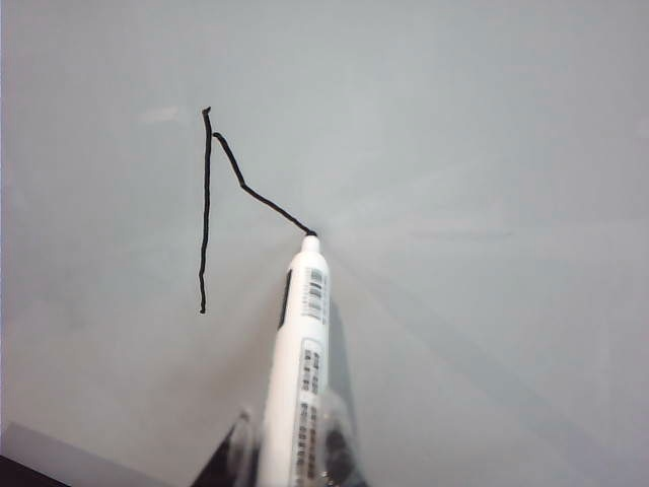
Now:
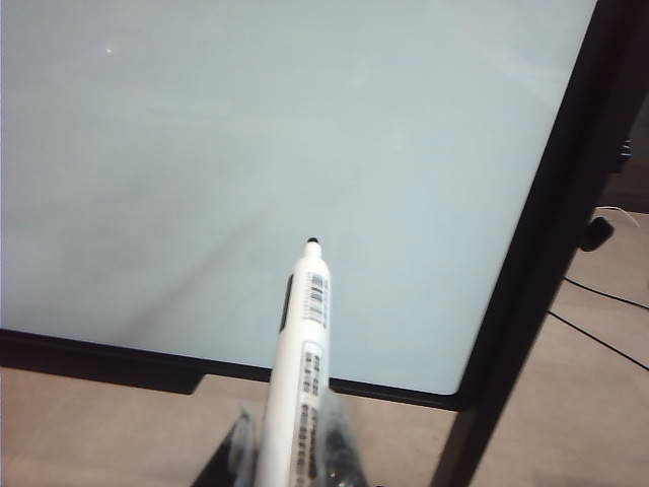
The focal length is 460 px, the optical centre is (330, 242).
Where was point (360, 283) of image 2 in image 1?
out of view
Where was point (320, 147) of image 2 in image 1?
out of view
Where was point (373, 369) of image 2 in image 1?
out of view
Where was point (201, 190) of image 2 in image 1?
out of view
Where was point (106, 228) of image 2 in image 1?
out of view
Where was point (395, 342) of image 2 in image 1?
out of view
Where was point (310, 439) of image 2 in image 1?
on the gripper
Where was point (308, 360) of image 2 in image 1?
moved
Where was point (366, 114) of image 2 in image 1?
out of view
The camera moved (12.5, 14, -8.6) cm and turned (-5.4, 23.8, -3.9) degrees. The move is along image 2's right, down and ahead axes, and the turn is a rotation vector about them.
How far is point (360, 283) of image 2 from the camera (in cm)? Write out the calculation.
In image 1: out of view, so can't triangulate
Depth by eye ≈ 33.2 cm
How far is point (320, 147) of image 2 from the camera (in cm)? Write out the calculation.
In image 1: out of view, so can't triangulate
Depth by eye ≈ 28.5 cm
